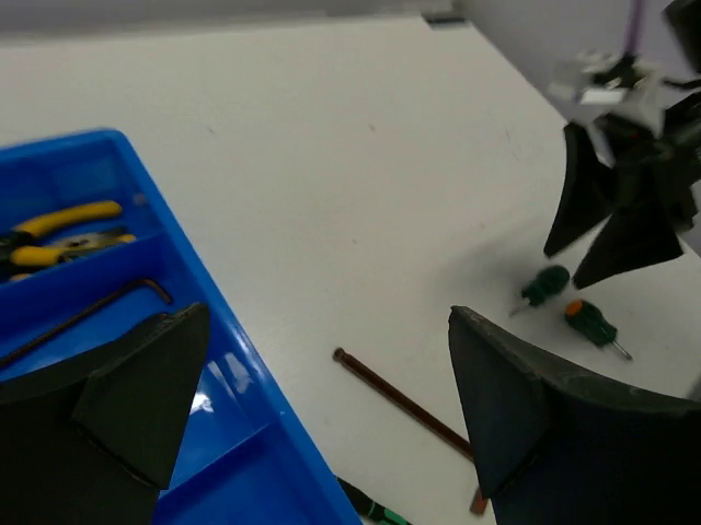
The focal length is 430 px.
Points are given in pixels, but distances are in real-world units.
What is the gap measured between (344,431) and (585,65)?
329 mm

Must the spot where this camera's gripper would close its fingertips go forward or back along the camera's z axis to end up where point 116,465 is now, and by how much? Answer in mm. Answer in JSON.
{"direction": "back", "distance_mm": 59}

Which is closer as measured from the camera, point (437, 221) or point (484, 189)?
point (437, 221)

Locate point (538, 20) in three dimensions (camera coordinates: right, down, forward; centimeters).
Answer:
(35.7, -44.9, 77.4)

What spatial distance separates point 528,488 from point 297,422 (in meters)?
0.202

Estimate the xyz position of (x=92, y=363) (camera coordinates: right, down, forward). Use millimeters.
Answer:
(-54, 21, 92)

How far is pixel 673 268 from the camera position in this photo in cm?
62.0

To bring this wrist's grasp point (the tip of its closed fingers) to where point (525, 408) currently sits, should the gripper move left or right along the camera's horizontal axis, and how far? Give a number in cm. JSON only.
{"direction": "right", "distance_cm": 4.2}

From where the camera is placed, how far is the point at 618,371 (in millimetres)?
485

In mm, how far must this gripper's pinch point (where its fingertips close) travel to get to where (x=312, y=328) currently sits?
250

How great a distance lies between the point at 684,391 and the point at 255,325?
0.505 metres

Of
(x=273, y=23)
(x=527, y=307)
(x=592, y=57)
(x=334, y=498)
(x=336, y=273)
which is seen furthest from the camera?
(x=273, y=23)

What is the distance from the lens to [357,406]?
37.0 cm

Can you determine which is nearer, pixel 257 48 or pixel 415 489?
pixel 415 489

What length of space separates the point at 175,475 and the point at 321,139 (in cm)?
38.8

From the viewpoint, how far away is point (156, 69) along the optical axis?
0.498m

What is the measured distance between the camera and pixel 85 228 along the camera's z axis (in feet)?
1.209

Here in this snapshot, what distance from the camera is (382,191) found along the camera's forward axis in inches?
20.13

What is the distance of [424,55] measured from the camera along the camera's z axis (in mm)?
702

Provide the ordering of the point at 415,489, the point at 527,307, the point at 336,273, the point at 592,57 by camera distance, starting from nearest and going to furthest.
the point at 592,57, the point at 415,489, the point at 336,273, the point at 527,307

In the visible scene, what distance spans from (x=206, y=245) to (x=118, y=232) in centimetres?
7.5

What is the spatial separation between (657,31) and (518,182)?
1.105 feet

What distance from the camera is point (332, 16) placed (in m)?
0.694

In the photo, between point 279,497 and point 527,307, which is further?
point 527,307

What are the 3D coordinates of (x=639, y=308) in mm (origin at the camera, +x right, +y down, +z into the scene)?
(384, 55, 550)

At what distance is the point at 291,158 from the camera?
49.4 centimetres

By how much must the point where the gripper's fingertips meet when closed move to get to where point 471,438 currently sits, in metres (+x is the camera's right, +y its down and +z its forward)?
(0.043, 0.033, -0.026)
